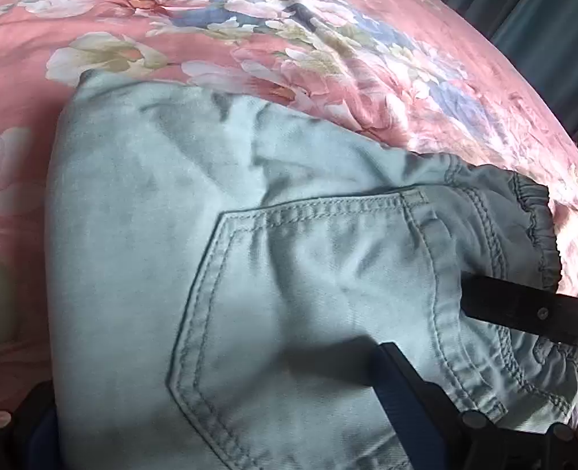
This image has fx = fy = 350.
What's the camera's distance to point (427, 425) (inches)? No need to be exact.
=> 3 in
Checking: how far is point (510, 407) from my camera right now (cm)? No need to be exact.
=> 12 cm
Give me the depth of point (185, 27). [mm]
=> 231 mm
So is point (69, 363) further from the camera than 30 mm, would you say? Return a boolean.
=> true
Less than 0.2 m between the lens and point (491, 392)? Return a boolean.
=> true
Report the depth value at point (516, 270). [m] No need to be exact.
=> 0.15 m
